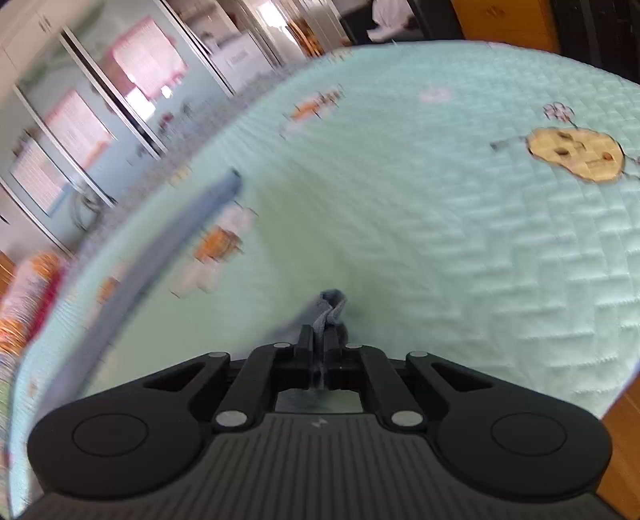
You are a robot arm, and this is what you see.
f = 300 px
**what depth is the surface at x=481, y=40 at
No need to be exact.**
Maybe 0.77 meters.

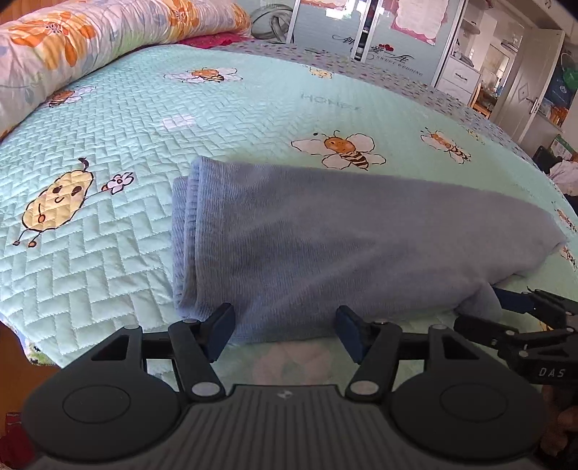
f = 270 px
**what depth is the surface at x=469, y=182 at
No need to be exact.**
Maybe 0.39 meters.

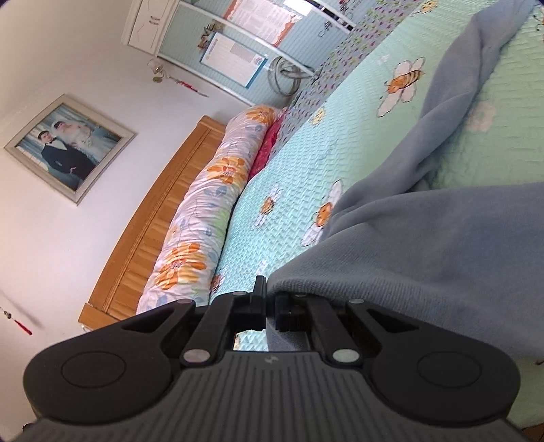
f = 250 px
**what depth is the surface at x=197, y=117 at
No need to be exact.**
Maybe 2.05 meters.

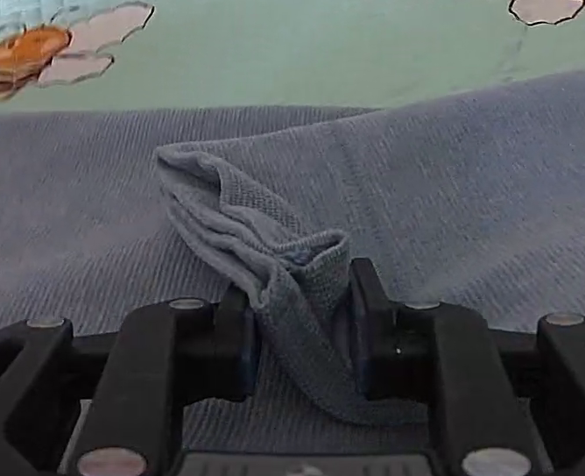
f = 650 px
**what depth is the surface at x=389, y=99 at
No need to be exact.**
Maybe 0.28 meters.

